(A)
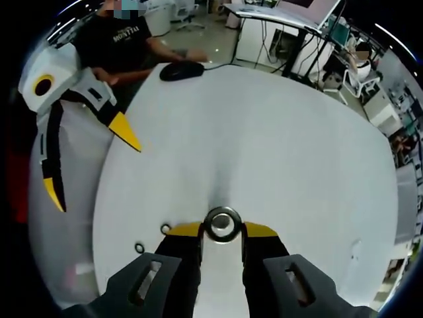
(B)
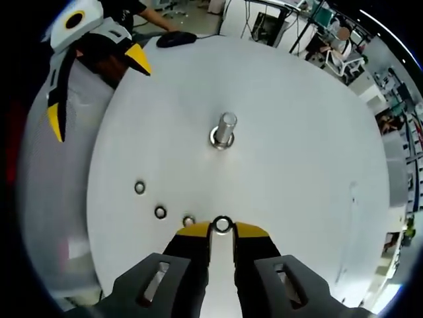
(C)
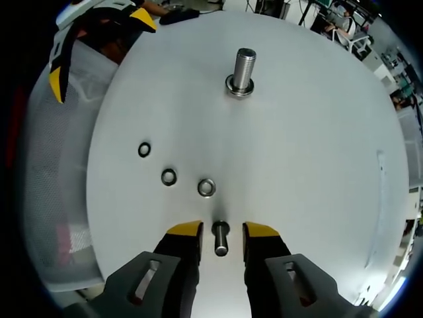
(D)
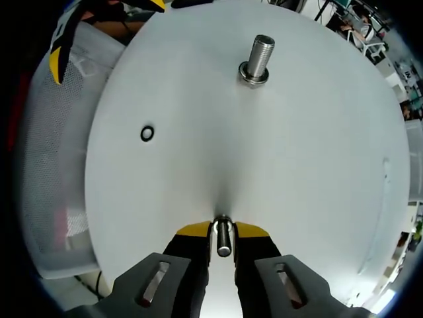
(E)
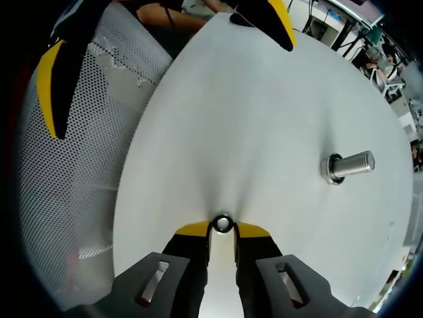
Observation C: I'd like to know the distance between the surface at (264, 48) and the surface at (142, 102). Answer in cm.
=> Just about 23.2 centimeters.
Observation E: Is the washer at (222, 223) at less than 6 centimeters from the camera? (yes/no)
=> no
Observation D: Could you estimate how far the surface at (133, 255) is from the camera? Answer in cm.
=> That's 12.7 centimeters.
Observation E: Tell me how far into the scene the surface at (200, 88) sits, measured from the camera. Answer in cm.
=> The depth is 14.9 centimeters.
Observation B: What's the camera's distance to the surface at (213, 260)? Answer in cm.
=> Looks like 16.4 centimeters.
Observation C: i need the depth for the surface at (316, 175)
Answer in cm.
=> Maybe 14.5 centimeters.
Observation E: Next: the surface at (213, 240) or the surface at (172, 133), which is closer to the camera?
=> The surface at (213, 240), by the look of it.
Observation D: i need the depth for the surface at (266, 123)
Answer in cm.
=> It's about 14.1 centimeters away.
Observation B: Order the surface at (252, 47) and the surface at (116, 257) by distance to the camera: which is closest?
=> It's the surface at (116, 257).
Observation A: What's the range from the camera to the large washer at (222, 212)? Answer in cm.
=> It's about 12.7 centimeters away.
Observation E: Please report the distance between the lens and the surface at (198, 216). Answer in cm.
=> Approximately 12.2 centimeters.
